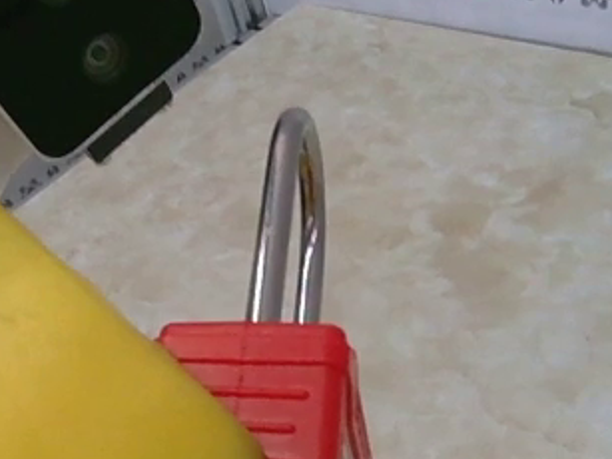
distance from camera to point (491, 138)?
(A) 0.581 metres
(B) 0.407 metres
(A) 0.581 metres
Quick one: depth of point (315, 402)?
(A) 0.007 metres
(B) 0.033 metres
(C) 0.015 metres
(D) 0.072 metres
(D) 0.072 metres
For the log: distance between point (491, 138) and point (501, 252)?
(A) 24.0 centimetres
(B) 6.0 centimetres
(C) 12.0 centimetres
(C) 12.0 centimetres
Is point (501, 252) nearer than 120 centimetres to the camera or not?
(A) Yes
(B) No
(A) Yes
